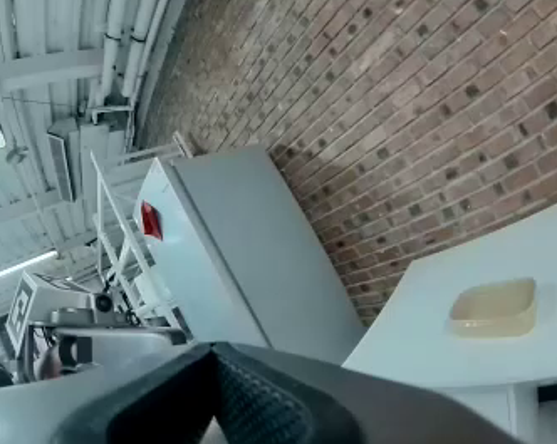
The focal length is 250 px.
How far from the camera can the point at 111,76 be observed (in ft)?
4.191

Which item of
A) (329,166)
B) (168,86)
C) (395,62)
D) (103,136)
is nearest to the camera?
(395,62)

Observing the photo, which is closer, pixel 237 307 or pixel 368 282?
pixel 237 307

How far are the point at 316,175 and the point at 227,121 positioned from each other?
23.94 inches

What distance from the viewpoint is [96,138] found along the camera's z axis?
5.783ft

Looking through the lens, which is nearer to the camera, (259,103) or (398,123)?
(398,123)

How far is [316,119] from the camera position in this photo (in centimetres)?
103.0

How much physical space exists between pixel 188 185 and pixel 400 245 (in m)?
0.827

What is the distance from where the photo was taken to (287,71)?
1014 millimetres

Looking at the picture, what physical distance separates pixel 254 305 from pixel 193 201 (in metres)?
0.404

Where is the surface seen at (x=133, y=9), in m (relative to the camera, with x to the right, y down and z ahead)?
(-0.765, -1.269, 1.049)

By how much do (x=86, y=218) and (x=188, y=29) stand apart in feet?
10.591

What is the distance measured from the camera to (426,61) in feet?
2.323

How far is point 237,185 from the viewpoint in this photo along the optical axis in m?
0.967

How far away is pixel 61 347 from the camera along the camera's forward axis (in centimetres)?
14.0

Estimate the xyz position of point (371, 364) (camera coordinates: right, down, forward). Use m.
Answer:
(0.220, 0.314, 0.537)

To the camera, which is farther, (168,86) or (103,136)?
(103,136)

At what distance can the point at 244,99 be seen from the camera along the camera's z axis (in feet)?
3.991

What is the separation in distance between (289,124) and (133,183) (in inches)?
38.81

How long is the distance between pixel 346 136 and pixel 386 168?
0.635 feet

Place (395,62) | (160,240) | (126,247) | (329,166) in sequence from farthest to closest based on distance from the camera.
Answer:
(126,247), (329,166), (160,240), (395,62)

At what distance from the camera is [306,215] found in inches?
48.67

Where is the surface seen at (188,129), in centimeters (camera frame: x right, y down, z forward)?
(-59.3, -64.1, 159.6)
